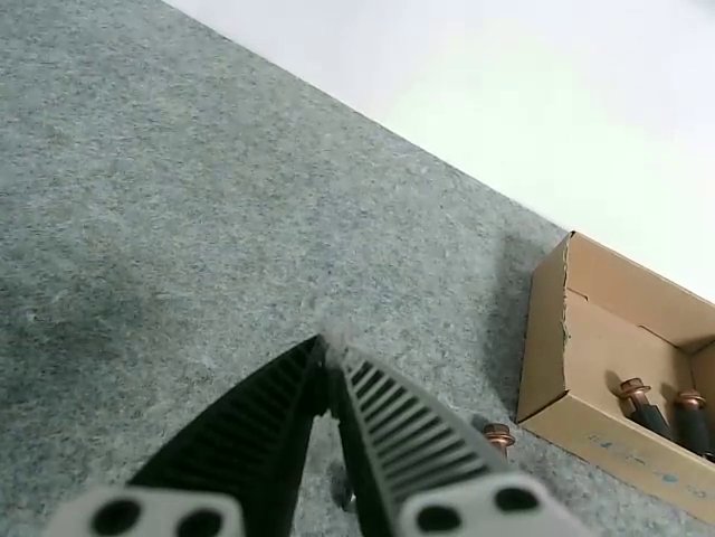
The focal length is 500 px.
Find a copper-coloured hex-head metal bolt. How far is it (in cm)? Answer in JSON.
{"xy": [497, 433], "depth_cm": 29.4}
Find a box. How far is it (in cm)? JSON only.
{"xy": [609, 323], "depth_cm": 40.6}
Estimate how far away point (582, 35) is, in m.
0.373
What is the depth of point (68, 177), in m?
0.316
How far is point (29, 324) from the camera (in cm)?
25.3
